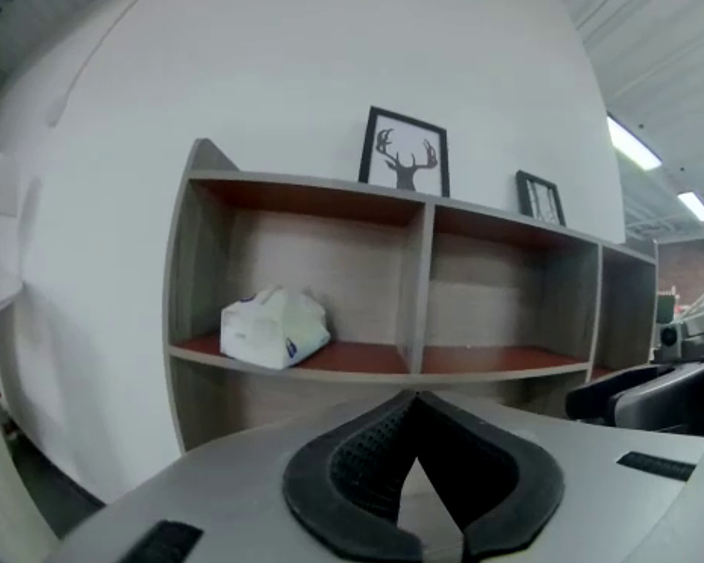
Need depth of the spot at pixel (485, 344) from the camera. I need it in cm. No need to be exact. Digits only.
37
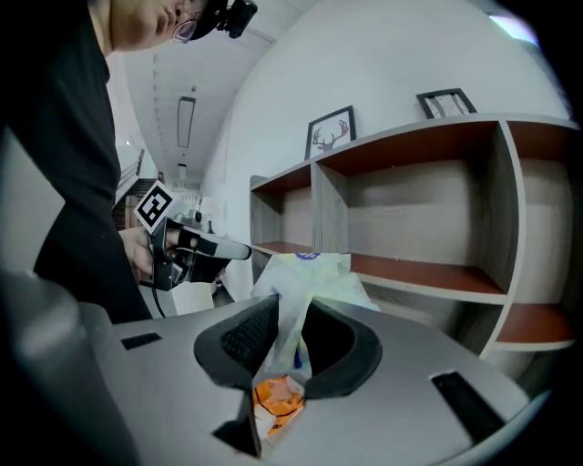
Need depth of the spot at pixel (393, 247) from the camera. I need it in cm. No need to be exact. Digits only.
26
